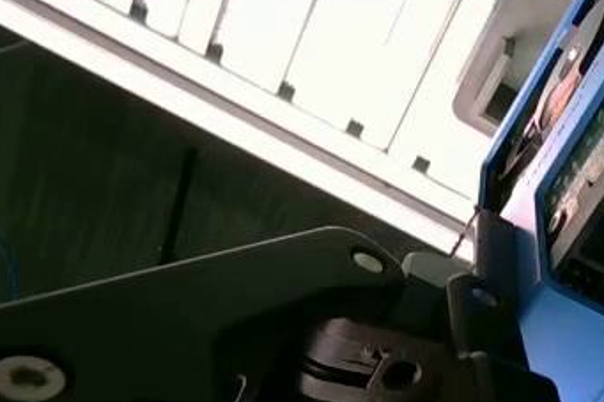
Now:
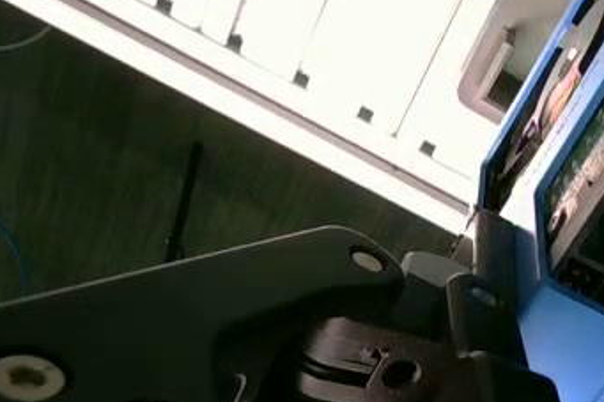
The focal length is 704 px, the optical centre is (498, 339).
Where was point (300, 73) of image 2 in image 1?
[285, 85]
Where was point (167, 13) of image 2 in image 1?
[142, 21]
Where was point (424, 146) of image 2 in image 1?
[417, 162]
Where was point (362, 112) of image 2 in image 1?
[351, 126]
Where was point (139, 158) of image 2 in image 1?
[131, 163]
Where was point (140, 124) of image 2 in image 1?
[133, 129]
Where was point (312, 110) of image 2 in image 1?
[298, 125]
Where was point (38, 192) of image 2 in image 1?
[29, 197]
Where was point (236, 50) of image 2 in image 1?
[216, 61]
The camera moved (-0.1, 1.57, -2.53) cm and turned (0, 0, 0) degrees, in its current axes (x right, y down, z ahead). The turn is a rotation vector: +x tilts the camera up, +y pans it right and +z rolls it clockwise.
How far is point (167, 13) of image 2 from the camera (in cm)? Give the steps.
In image 1: (142, 21)
Lens distortion: small
With the camera's turn undone = (142, 21) rotated by (0, 0, 0) degrees = (142, 21)
Shift in x = 142 - 167 = -25 px
Pixels from centre = 142 - 498 = -356 px
Depth = (focal length * move right - pixels from centre * move ahead) / shift = (704 * (-0.1) - (-356) * (-2.53)) / (-25) = (-70.4 - 900.68) / (-25) = -971.08 / (-25) = 38.8 cm
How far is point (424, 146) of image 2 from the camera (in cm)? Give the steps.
In image 1: (417, 162)
Lens distortion: small
With the camera's turn undone = (417, 162) rotated by (0, 0, 0) degrees = (417, 162)
Shift in y = 162 - 146 = 16 px
Pixels from centre = 162 - 339 = -177 px
Depth = (focal length * move down - pixels from centre * move ahead) / shift = (704 * 1.57 - (-177) * (-2.53)) / 16 = (1105.28 - 447.81) / 16 = 657.47 / 16 = 41.1 cm
